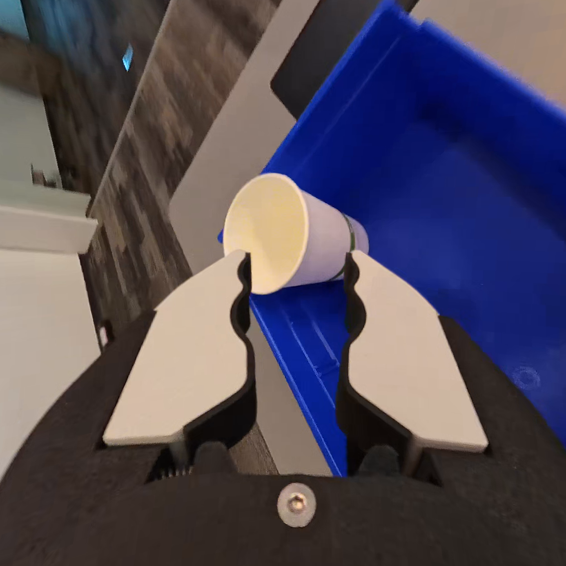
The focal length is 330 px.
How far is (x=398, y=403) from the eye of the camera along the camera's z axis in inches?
2.70

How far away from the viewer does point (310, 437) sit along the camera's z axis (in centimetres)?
35.0

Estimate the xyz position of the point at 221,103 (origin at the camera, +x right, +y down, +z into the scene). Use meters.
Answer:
(-0.313, -0.945, 1.721)

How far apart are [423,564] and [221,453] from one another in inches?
1.37

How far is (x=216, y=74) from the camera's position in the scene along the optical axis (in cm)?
176.4

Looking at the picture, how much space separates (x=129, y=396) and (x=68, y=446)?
0.041 feet

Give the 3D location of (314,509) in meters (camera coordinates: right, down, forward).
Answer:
(0.005, 0.034, 0.050)

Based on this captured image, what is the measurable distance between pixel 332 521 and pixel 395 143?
0.994ft

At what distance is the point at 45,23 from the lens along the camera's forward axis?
185.67 inches

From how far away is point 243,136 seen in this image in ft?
1.434

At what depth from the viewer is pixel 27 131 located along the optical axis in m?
3.847

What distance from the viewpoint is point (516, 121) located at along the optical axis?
0.169 m

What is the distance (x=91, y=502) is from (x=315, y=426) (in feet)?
0.609

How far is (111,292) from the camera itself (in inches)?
106.98

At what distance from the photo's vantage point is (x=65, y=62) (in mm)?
3965

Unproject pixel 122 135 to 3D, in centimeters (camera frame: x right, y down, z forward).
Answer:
(-126.6, -118.7, 267.2)

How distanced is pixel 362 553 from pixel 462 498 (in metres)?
0.021

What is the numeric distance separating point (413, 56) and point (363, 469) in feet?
0.858
